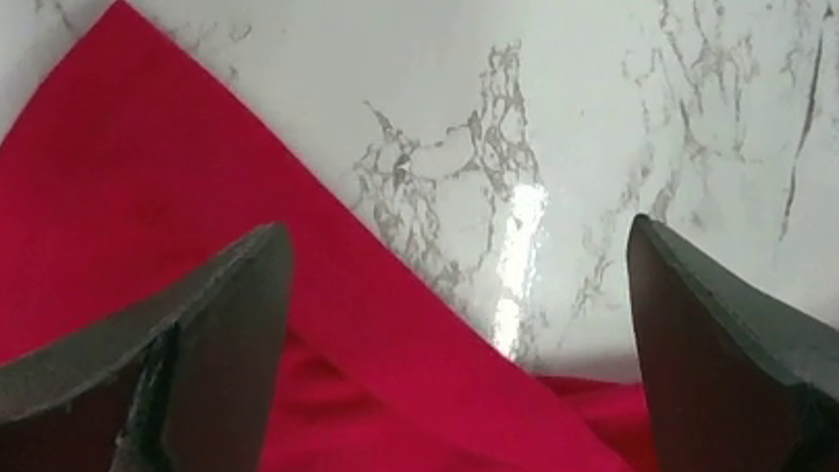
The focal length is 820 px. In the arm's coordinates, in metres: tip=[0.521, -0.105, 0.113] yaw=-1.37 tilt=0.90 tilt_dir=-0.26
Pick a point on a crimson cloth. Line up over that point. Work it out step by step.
Crimson cloth: pixel (308, 466)
Going straight down, the gripper lands at: (297, 175)
Offset right in the picture: about 0.002 m
Offset up in the picture: about -0.090 m
Picture right, in the arm's axes = (cos(yaw), sin(yaw)) = (cos(-1.37), sin(-1.37)) = (0.199, -0.980)
Picture up, in the arm's axes = (-sin(yaw), cos(yaw)) = (0.980, 0.199)
Move = offset right * picture right + offset up * picture up = 0.002 * (0.199, -0.980) + (-0.090) * (0.980, 0.199) = (-0.088, -0.020) m
Target = tip + move = (0.521, -0.105) + (-0.088, -0.020) = (0.433, -0.125) m
Length of the move = sqrt((-0.088)^2 + (-0.020)^2) = 0.090 m
Already lined up (within 0.02 m)? 0.090 >= 0.02, so no
